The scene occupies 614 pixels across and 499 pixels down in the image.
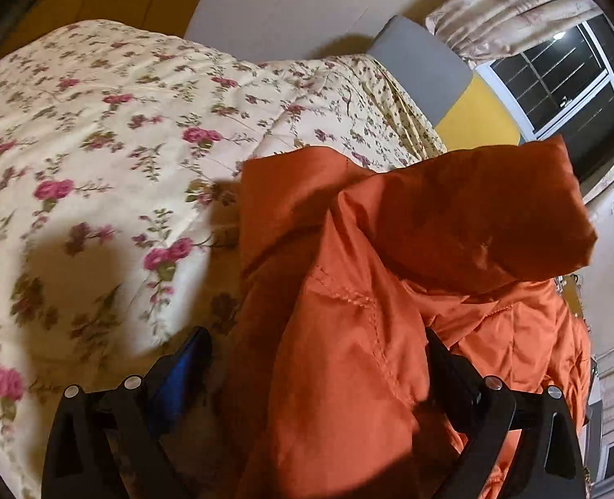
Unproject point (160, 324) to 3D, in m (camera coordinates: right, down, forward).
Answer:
(-0.064, 0.032, 0.092)

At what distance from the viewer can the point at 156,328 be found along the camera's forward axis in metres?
0.090

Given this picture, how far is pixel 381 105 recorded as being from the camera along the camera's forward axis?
2.447ft

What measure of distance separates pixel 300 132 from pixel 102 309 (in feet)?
0.714

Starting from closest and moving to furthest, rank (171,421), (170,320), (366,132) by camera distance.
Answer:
(171,421) < (170,320) < (366,132)

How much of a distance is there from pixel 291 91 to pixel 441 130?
77.3 cm

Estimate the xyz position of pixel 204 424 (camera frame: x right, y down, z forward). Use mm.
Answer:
(-44, 74, 81)

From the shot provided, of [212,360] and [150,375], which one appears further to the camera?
[212,360]

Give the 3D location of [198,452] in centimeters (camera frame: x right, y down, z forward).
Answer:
(-4.7, 8.5, 7.3)

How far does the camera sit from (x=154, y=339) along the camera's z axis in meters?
0.088

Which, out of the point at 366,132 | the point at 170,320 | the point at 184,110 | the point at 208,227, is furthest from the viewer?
the point at 366,132

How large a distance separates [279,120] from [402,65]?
2.565ft

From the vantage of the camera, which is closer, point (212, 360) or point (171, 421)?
point (171, 421)

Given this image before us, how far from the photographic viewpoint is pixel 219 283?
11.8cm

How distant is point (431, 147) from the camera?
784mm

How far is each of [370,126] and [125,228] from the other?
548mm

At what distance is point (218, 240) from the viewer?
0.129 metres

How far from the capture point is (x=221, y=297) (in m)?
0.115

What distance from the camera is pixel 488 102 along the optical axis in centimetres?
68.0

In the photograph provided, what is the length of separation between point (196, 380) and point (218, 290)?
45mm

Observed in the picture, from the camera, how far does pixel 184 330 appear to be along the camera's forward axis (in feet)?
0.319

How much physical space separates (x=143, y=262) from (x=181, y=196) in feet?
0.151
